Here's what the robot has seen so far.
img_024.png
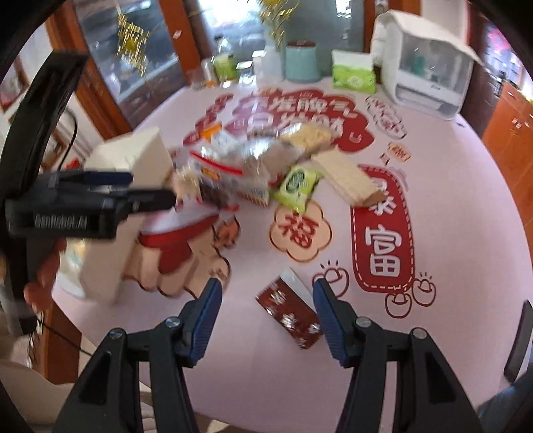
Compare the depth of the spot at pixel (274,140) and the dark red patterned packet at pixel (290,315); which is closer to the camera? dark red patterned packet at pixel (290,315)
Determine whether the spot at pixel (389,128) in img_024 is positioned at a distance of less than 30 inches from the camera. Yes.
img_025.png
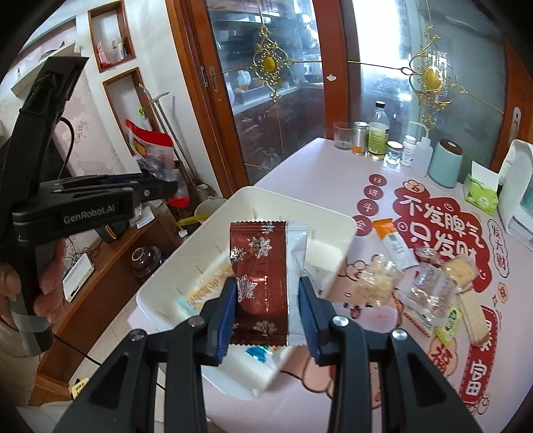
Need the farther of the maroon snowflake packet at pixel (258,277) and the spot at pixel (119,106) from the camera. spot at pixel (119,106)
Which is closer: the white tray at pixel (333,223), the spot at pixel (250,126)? white tray at pixel (333,223)
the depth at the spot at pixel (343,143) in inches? 25.3
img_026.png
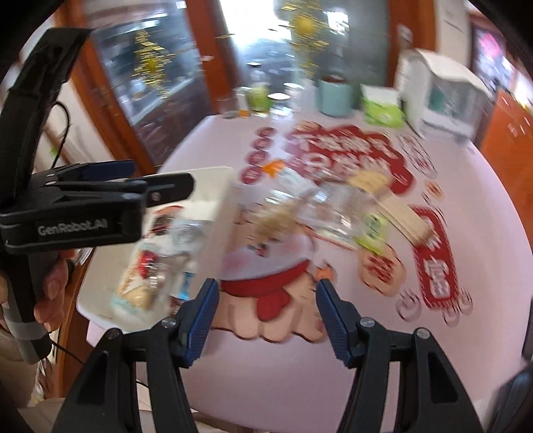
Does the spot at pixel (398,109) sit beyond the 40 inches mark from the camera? No.
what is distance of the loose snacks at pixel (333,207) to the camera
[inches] 11.4
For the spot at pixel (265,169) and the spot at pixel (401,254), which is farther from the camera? spot at pixel (265,169)
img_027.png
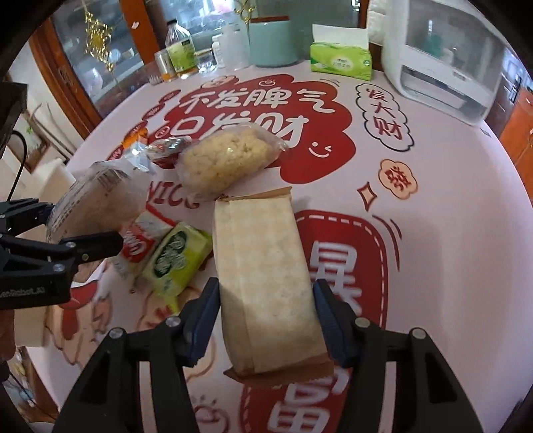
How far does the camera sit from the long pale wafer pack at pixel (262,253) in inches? 4.7
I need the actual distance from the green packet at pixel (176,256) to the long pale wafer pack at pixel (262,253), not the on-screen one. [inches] 3.0
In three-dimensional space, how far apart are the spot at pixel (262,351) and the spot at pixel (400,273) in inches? 4.9
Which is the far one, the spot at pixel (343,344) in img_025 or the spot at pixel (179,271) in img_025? spot at pixel (179,271) in img_025
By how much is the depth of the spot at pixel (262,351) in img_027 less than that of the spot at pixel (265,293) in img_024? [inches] 5.1
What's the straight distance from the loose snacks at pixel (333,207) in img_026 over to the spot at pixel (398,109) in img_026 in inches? 20.0
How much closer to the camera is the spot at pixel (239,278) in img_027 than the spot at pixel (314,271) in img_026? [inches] 7.4
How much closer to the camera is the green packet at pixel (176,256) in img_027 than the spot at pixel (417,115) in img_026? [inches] 11.1
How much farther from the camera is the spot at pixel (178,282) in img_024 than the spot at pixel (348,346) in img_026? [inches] 7.0
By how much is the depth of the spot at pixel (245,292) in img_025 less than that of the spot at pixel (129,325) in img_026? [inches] 6.4
